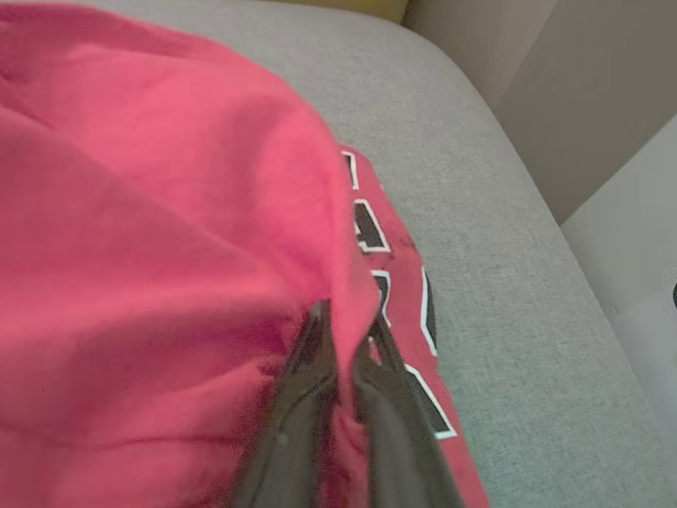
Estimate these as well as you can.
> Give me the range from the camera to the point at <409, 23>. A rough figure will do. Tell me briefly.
Roughly 46 cm.
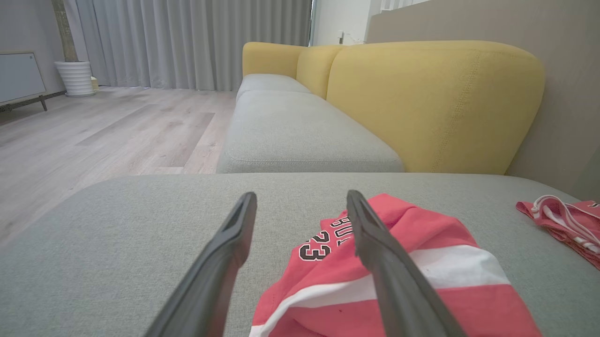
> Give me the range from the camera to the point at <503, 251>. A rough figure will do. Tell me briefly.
Roughly 30 cm.
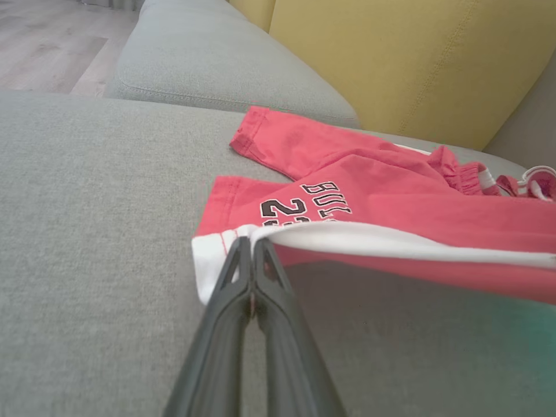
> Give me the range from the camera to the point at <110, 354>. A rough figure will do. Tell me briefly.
Roughly 13 cm.
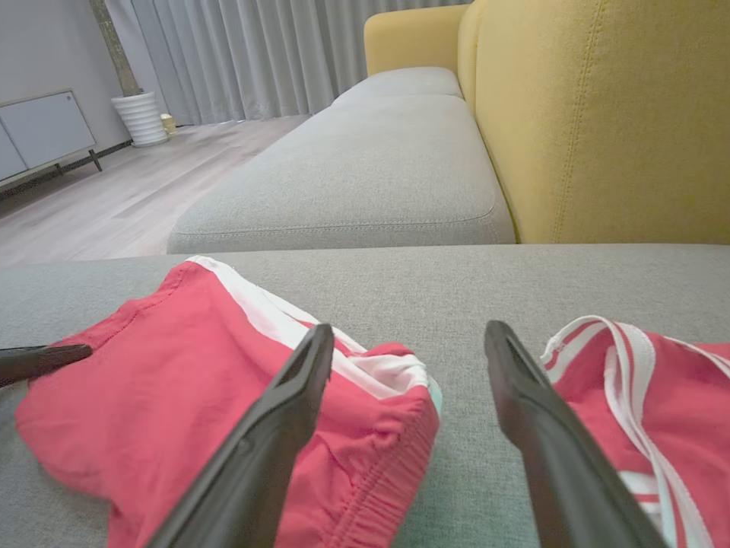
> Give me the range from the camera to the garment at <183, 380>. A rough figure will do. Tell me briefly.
Roughly 21 cm.
